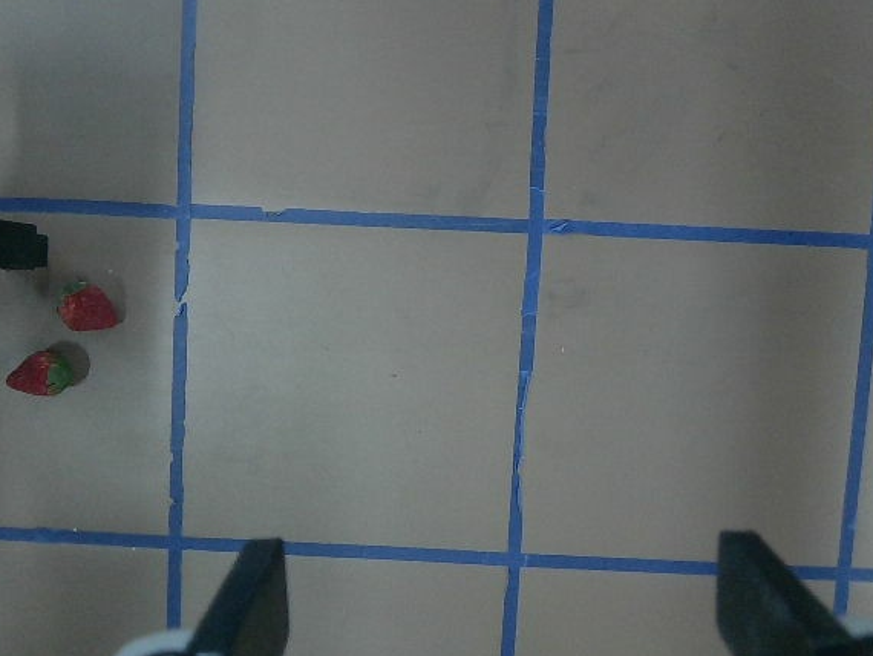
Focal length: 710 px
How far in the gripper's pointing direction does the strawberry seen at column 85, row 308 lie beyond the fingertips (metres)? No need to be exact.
Something like 0.31 m.
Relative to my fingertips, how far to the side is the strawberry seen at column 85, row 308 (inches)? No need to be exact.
Maybe 10 in left.
